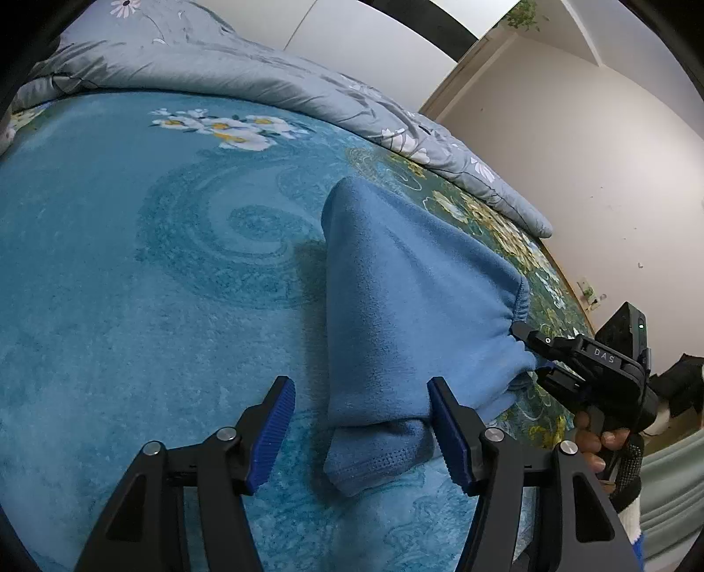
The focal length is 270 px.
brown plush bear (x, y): Brown plush bear not found
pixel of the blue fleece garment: x=396, y=299
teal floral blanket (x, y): x=131, y=263
